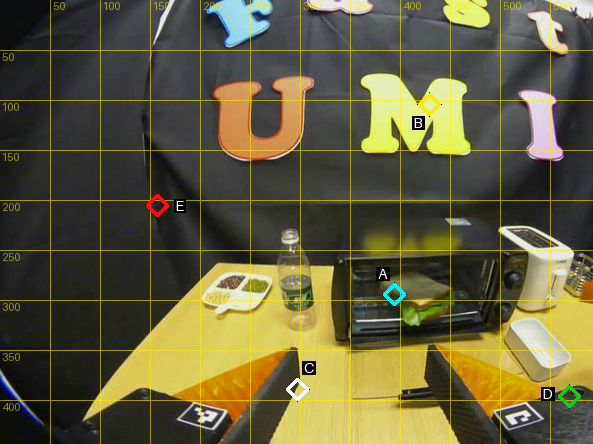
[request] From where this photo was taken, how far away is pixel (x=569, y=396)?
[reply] 1.5 inches
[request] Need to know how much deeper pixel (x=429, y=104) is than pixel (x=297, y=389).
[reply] 13.2 inches
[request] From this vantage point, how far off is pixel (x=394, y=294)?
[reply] 17.8 inches
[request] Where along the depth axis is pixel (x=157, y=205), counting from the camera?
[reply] 32.9 inches
